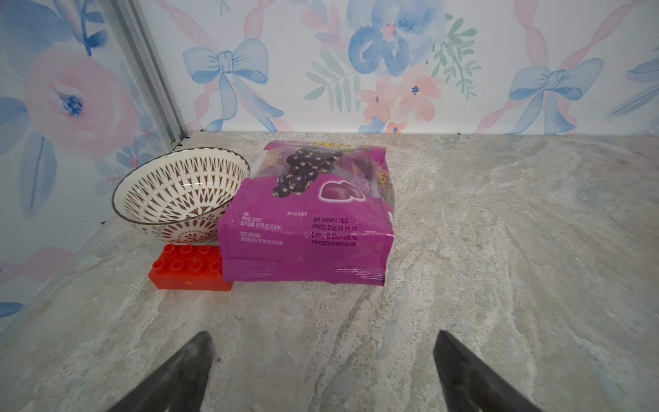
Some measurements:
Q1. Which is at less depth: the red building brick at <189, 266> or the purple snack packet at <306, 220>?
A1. the purple snack packet

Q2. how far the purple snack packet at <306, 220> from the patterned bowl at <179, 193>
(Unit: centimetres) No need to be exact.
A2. 17cm

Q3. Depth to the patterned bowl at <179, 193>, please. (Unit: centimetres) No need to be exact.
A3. 25cm

